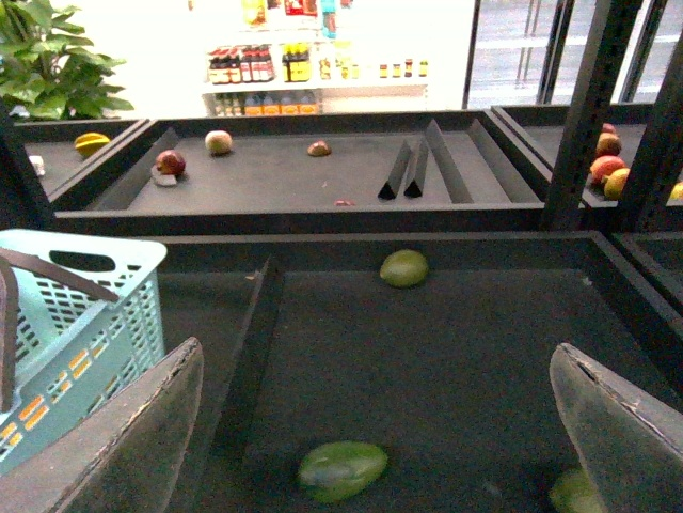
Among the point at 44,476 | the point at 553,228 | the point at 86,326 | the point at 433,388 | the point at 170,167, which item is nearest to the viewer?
the point at 44,476

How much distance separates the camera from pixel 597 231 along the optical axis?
32.45 inches

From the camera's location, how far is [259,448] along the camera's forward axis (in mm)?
529

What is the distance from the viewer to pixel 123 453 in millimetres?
68

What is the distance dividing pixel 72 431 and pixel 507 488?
51.5 centimetres

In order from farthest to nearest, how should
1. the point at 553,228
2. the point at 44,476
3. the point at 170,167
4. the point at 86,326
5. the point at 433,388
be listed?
the point at 170,167 > the point at 553,228 > the point at 433,388 > the point at 86,326 > the point at 44,476

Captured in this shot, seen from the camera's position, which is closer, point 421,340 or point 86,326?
point 86,326

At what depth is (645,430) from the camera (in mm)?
72

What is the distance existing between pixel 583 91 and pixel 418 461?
0.645 metres

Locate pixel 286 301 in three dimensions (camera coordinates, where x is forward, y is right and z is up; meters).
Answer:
(0.765, -0.099, -0.072)

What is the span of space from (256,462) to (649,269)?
2.282ft

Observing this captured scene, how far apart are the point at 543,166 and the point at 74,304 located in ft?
3.349

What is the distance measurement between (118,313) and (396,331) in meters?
0.408

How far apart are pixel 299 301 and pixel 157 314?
0.853ft

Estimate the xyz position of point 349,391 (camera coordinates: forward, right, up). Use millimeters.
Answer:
(599, 11, -183)

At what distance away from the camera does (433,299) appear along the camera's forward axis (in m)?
0.763

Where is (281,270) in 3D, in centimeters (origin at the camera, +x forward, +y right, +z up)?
(83.4, -11.9, -1.8)

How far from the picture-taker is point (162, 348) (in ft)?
1.996

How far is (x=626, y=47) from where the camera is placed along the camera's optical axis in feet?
2.137

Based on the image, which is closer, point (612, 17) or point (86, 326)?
point (86, 326)

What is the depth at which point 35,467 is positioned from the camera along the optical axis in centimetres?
6.2

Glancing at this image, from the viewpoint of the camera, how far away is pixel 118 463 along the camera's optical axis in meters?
0.067

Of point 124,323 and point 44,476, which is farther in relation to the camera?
point 124,323
